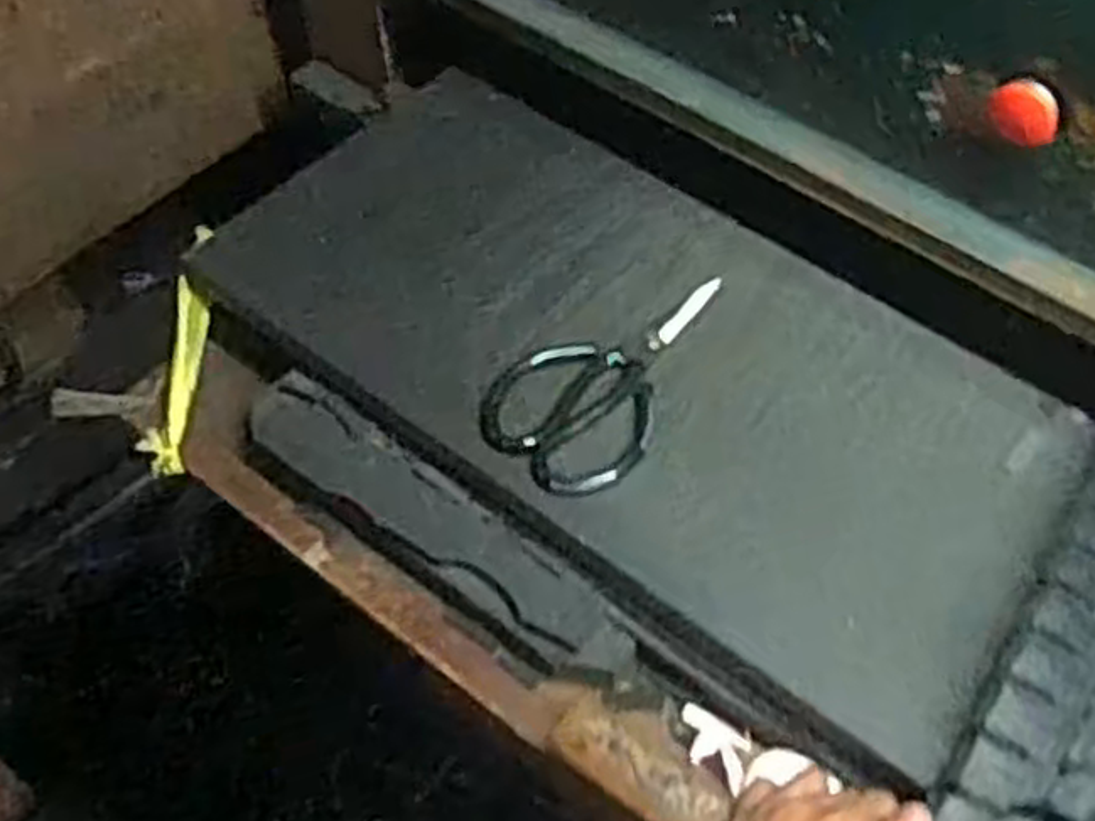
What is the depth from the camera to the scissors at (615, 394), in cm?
75.2
